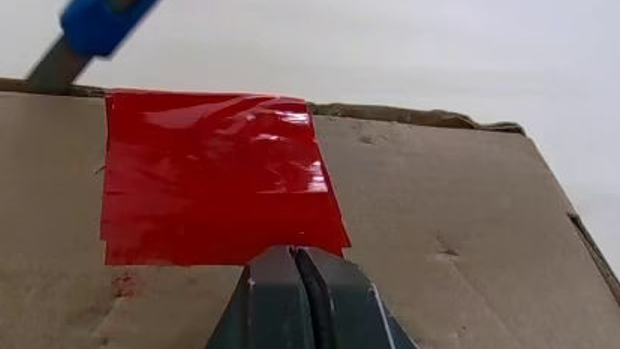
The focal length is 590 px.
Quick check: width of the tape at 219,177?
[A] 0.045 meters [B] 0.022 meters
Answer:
[A]
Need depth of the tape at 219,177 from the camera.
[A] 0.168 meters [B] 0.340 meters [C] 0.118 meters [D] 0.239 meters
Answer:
[C]
